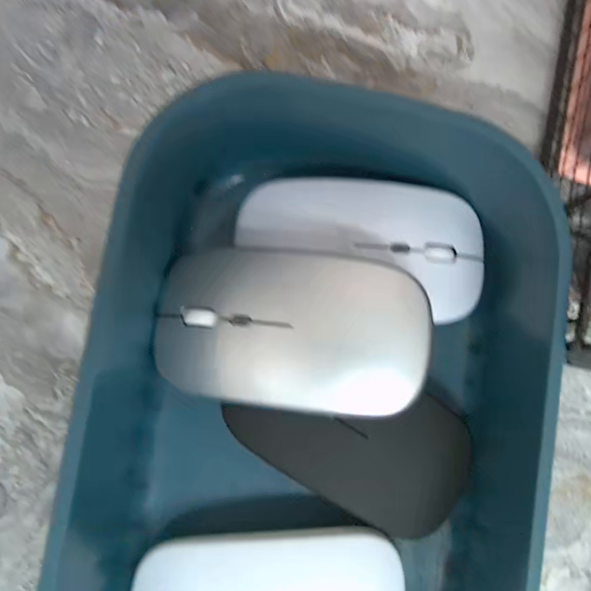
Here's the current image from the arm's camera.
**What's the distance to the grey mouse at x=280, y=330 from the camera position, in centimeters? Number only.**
21.8

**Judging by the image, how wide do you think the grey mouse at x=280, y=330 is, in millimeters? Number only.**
55

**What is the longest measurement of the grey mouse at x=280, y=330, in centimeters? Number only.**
10.4

